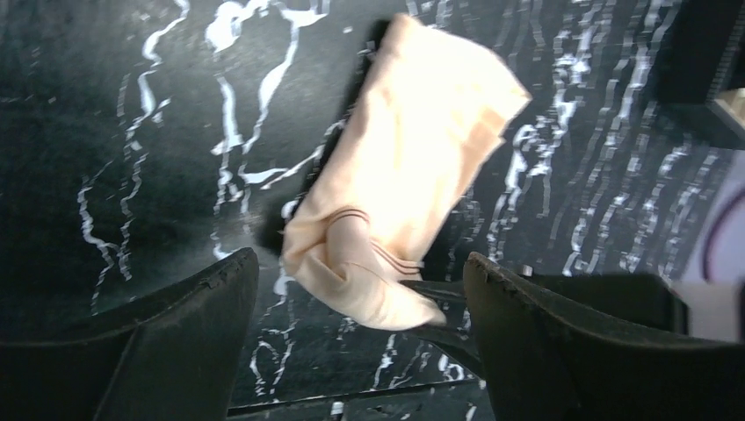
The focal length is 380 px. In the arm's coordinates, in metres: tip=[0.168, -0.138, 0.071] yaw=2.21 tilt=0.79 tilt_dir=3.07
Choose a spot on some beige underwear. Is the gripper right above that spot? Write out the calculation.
Beige underwear: pixel (412, 149)
Where the gripper would land: (309, 227)
Offset right in the picture ≈ 0.061 m
Offset up in the picture ≈ 0.034 m
Picture right, in the arm's axes = (cos(yaw), sin(yaw)) = (cos(2.21), sin(2.21)) = (-0.597, 0.803)
Picture up, in the arm's axes = (-sin(yaw), cos(yaw)) = (-0.803, -0.597)
Move = offset right × picture right + offset up × picture up = 0.061 × (-0.597, 0.803) + 0.034 × (-0.803, -0.597) = (-0.064, 0.029) m
Target = tip + move = (0.168, -0.138) + (-0.064, 0.029) = (0.104, -0.109) m
Length of the move = √((-0.064)² + 0.029²) = 0.070 m
Lined up (within 0.02 m)? 0.070 ≥ 0.02, so no
